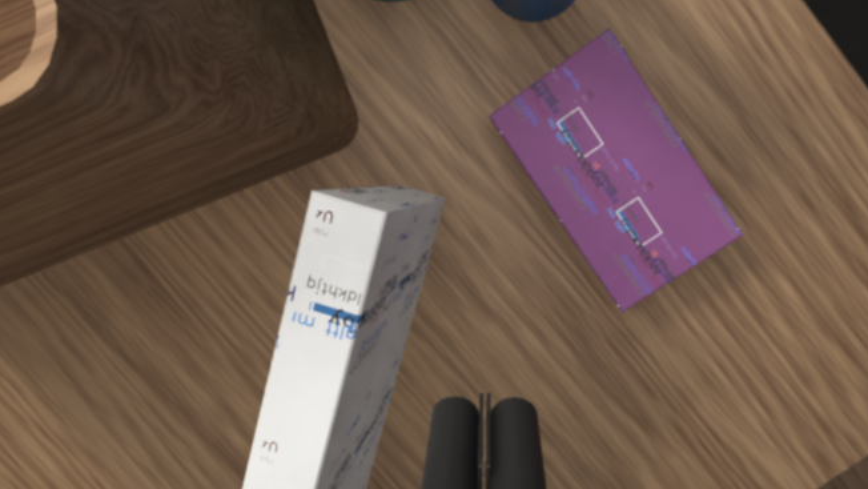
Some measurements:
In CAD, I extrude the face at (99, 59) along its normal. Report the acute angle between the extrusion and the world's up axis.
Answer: roughly 90 degrees
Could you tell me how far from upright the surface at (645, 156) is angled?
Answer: roughly 90 degrees
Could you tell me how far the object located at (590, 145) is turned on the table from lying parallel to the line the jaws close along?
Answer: roughly 54 degrees
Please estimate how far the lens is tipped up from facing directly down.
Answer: roughly 11 degrees
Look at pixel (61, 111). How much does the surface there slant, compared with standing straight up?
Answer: roughly 0 degrees
